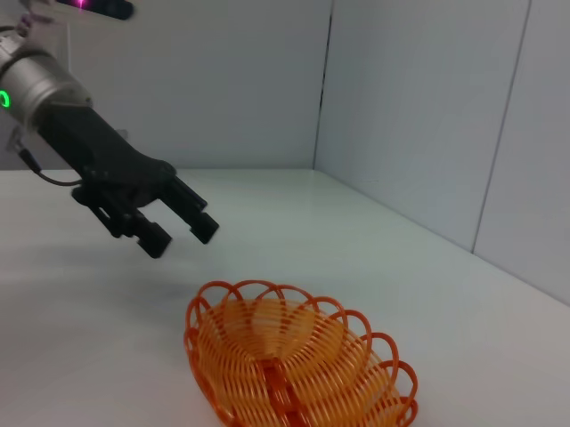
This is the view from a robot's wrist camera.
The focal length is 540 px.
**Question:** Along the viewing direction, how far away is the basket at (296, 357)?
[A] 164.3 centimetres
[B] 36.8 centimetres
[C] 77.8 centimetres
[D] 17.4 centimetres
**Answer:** B

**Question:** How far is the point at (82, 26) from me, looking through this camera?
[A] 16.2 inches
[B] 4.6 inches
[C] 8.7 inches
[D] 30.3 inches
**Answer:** D

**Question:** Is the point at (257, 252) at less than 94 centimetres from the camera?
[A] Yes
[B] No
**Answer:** A

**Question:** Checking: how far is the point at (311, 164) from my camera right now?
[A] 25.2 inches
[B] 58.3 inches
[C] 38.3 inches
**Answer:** C

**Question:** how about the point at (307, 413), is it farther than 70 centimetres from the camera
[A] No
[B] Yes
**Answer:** A

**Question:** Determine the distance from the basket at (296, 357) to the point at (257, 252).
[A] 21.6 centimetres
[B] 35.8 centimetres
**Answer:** A

